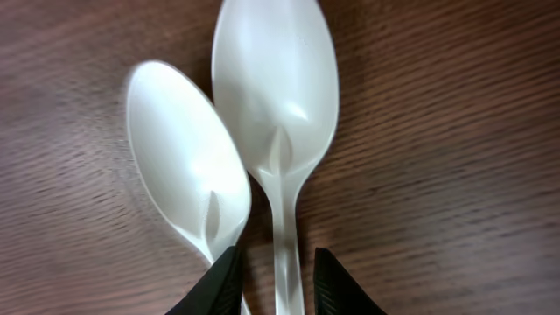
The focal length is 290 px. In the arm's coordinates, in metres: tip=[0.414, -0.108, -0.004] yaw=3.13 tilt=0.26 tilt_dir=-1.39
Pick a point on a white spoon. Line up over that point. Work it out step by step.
White spoon: pixel (193, 175)
Where the gripper would land: (277, 252)
Gap right in the image ≈ -0.028 m
Gap up in the image ≈ 0.029 m
Image right, in the arm's axes = (cos(yaw), sin(yaw)) = (cos(3.13), sin(3.13)) = (-1.000, 0.012)
Image up, in the arm's axes = (-sin(yaw), cos(yaw)) = (-0.012, -1.000)
Move = gap right * image right + gap up * image up = -0.028 * (-1.000, 0.012) + 0.029 * (-0.012, -1.000) = (0.028, -0.029) m
Target = tip + move = (0.414, -0.108) + (0.028, -0.029) = (0.442, -0.137) m
Length of the move = sqrt(0.028^2 + (-0.029)^2) = 0.040 m
Lined up before the move (within 0.02 m)? 0.040 >= 0.02, so no
